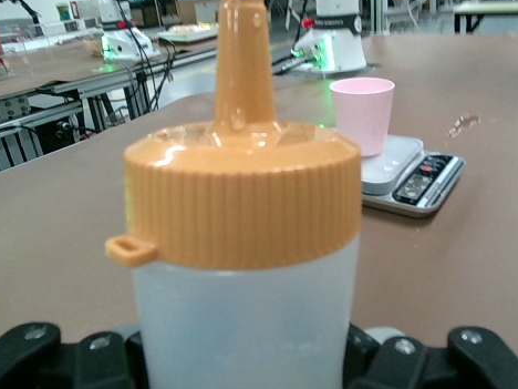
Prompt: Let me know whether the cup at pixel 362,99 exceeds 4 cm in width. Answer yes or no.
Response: yes

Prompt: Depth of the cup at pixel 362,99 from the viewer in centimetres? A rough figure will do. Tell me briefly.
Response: The camera is separated from the cup at pixel 362,99 by 48 cm.

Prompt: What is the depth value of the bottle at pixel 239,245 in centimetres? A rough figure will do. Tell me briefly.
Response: The estimated depth of the bottle at pixel 239,245 from the camera is 8 cm.

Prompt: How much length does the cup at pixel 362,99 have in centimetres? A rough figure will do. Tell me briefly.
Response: From one end to the other, the cup at pixel 362,99 is roughly 10 cm.

